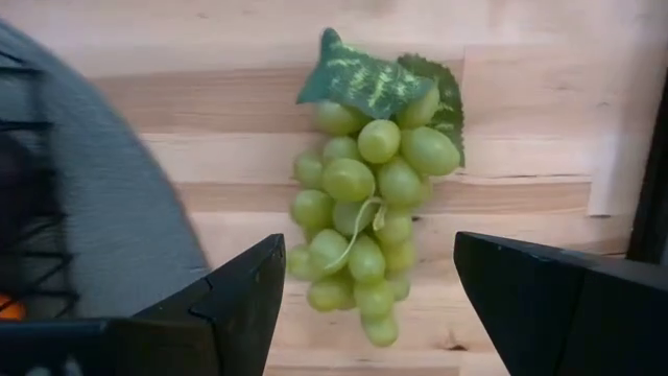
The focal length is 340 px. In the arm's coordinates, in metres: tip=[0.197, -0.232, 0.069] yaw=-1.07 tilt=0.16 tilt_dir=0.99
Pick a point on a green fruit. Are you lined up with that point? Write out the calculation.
Green fruit: at (379, 139)
Spot straight below the gripper: (372, 214)
Gap right in the image ≈ 0.003 m
Gap up in the image ≈ 0.032 m
Image right, in the arm's axes = (cos(yaw), sin(yaw)) = (cos(-1.07), sin(-1.07)) = (0.480, -0.877)
Image up, in the arm's axes = (-sin(yaw), cos(yaw)) = (0.877, 0.480)
Move = gap right × image right + gap up × image up = 0.003 × (0.480, -0.877) + 0.032 × (0.877, 0.480) = (0.030, 0.013) m
Goal = tip + move = (0.197, -0.232) + (0.030, 0.013) = (0.227, -0.219) m
Distance to move = √(0.030² + 0.013²) = 0.033 m
Lined up (within 0.02 m)? 0.033 ≥ 0.02, so no
